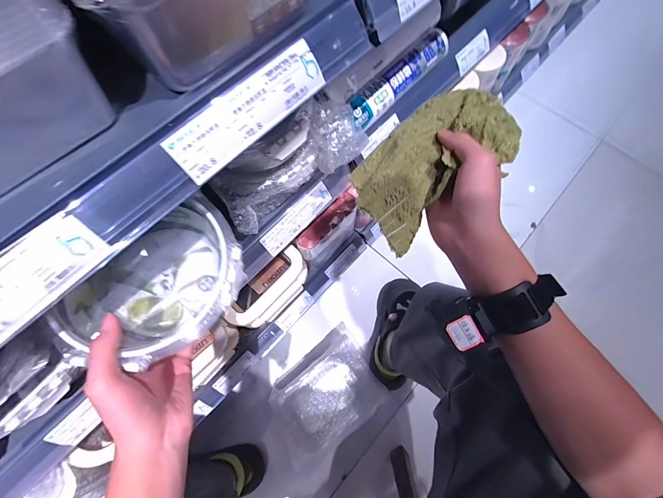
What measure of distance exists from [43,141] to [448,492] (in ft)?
1.659

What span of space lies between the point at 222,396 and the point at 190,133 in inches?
21.87

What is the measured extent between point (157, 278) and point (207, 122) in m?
0.203

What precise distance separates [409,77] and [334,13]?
24.8cm

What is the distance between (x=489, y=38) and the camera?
55.1 cm

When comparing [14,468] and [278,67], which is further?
[14,468]

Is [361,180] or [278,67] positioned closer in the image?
[278,67]

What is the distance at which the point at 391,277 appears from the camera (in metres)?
0.834

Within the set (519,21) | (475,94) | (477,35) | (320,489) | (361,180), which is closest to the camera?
(475,94)

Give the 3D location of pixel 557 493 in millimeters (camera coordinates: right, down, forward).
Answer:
(205, 221, 266)

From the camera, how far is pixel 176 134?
21.4 cm

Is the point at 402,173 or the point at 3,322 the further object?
the point at 402,173

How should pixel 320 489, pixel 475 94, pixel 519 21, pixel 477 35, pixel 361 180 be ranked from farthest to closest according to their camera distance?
pixel 320 489, pixel 519 21, pixel 477 35, pixel 361 180, pixel 475 94

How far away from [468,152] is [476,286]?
0.386ft

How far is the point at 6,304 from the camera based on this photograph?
0.620ft

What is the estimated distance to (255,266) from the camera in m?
0.442

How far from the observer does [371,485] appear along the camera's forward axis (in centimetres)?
68.7

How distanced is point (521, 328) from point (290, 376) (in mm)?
645

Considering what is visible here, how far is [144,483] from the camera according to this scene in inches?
8.80

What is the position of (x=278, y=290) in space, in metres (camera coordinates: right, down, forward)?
(-0.099, 0.077, 0.545)

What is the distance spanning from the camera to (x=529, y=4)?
575mm

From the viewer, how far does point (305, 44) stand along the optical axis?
0.803ft

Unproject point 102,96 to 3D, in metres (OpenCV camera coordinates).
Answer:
(-0.158, -0.105, 0.202)
